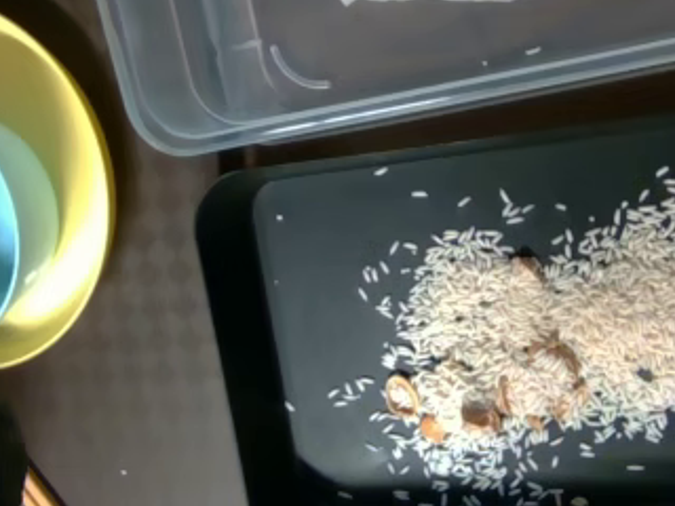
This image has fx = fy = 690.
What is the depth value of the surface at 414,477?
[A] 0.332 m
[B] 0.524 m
A
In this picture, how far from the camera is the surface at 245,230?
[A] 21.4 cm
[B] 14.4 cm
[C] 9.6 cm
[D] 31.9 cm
D
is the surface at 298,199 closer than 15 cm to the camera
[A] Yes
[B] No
B
